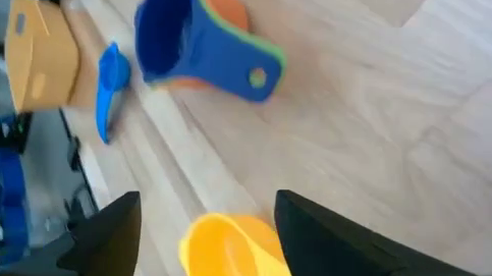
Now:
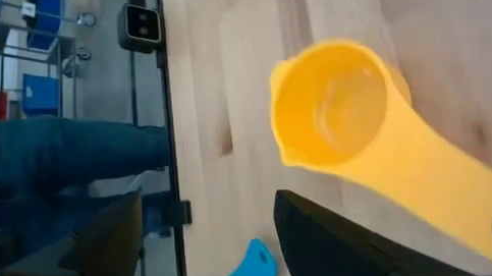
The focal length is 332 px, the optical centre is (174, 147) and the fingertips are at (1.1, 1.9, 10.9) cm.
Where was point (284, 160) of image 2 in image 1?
out of view
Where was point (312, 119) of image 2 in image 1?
[226, 275]
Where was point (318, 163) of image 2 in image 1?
out of view
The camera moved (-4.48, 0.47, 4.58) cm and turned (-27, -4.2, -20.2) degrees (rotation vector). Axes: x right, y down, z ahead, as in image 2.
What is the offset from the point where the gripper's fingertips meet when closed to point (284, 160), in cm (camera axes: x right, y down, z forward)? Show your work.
Match in image 1: out of view, so can't triangulate
Estimated depth ≈ 19.6 cm
Right of the camera = (x - centre x) * depth / focal length = (284 - 174) * 19.6 / 332 = 6.5 cm
Down from the camera = (y - centre y) * depth / focal length = (160 - 147) * 19.6 / 332 = 0.8 cm
From the fingertips = (right, down, depth) - fingertips = (6.5, 0.8, 19.6) - (1.1, 1.9, 10.9) = (5.4, -1.1, 8.7) cm
Between the fingers? no
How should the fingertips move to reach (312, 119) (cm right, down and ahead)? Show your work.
Match in image 1: (226, 275)
Lens distortion: small
With the camera's turn undone = (226, 275) rotated by (27, 4.2, 20.2) degrees = (228, 130)
Disparity in x = 228 - 312 = -84 px
Pixels from centre = 228 - 174 = 54 px
Depth = (focal length * move right - pixels from centre * move ahead) / disparity = (332 * (-4.48) - 54 * 4.58) / (-84) = (-1487.36 - 247.32) / (-84) = -1734.68 / (-84) = 20.7 cm
Right of the camera = (x - centre x) * depth / focal length = (312 - 174) * 20.7 / 332 = 8.6 cm
Down from the camera = (y - centre y) * depth / focal length = (119 - 147) * 20.7 / 332 = -1.7 cm
From the fingertips = (right, down, depth) - fingertips = (8.6, -1.7, 20.7) - (1.1, 1.9, 10.9) = (7.5, -3.6, 9.8) cm
Between the fingers? no
